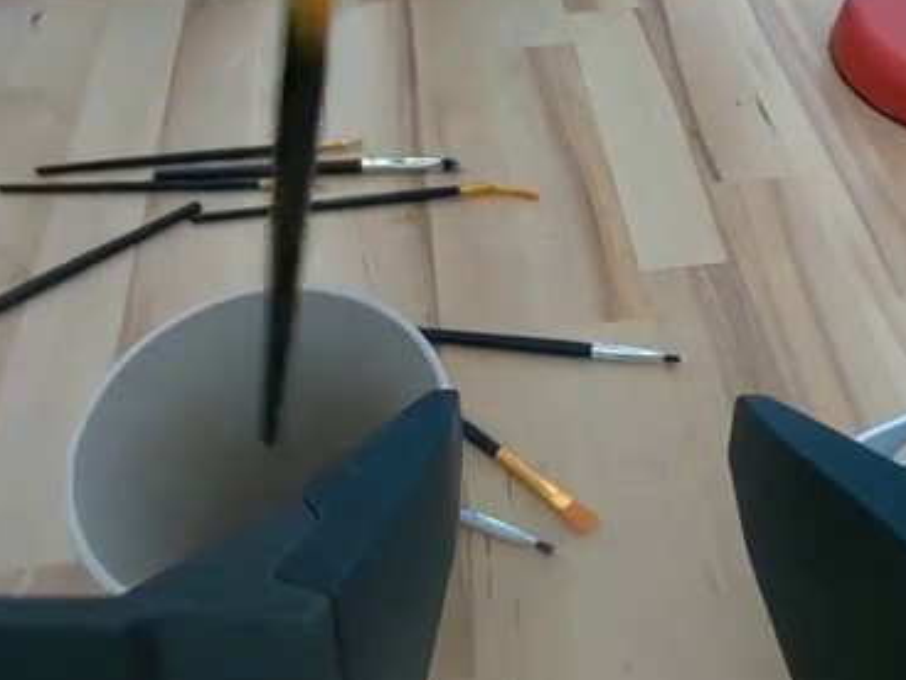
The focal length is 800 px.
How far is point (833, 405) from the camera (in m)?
0.323
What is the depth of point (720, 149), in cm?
41.2
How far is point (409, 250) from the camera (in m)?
0.372
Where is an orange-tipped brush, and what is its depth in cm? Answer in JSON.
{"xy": [574, 513], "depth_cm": 29.3}
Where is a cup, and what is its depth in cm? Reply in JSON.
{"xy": [176, 471], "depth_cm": 21.3}
